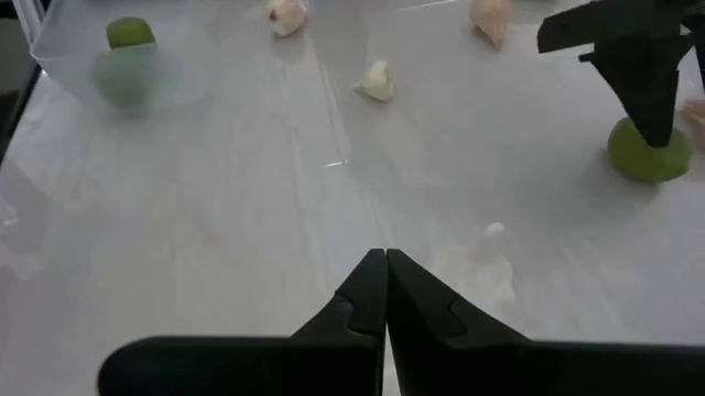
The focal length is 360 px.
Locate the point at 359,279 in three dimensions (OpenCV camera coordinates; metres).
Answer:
(0.002, 0.018, 0.081)

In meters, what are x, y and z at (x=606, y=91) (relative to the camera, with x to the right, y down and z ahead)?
(0.249, -0.106, 0.347)

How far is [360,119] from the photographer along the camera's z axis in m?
0.333

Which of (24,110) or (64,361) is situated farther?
(24,110)

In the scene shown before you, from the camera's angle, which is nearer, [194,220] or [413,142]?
[194,220]

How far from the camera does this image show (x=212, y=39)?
16.65 inches

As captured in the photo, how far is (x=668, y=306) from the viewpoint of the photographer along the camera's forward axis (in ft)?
0.741

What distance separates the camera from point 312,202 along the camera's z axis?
0.917 feet

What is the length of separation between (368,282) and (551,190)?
25.4cm

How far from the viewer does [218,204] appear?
281 millimetres

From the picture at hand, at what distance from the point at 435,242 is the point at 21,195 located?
33.6cm

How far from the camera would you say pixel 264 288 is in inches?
9.44

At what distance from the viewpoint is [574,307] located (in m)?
0.227

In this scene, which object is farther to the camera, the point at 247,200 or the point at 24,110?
the point at 24,110

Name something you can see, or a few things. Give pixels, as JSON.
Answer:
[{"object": "garlic bulb", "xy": [478, 263]}]

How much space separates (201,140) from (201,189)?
0.193 ft

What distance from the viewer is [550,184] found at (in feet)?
0.933
